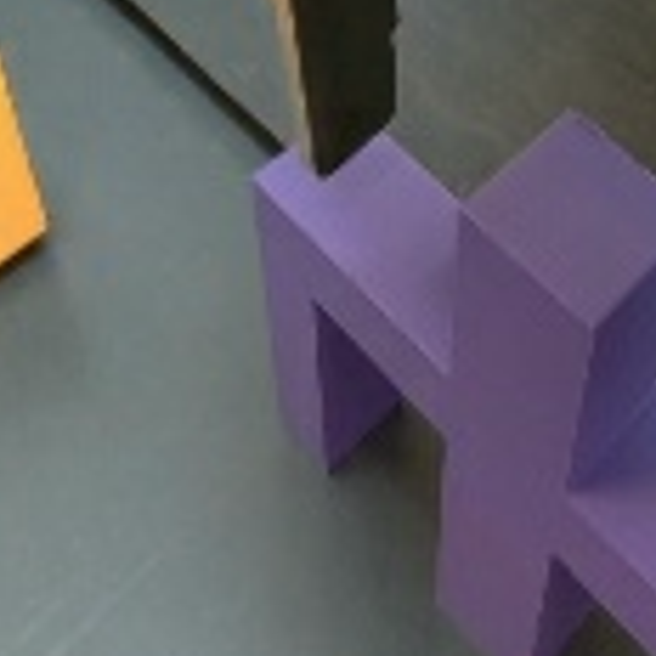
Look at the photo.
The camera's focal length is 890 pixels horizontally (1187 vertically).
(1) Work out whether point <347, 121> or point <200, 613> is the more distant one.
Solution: point <200, 613>
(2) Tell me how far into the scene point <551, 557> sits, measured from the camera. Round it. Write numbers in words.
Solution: seventeen centimetres
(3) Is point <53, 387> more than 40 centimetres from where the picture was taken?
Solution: no
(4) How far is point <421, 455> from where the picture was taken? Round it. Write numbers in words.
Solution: twenty-five centimetres
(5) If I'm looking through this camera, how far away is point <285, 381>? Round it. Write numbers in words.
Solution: twenty-four centimetres
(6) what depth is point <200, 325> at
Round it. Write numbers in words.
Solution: twenty-eight centimetres
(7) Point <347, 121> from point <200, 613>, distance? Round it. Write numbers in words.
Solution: eleven centimetres
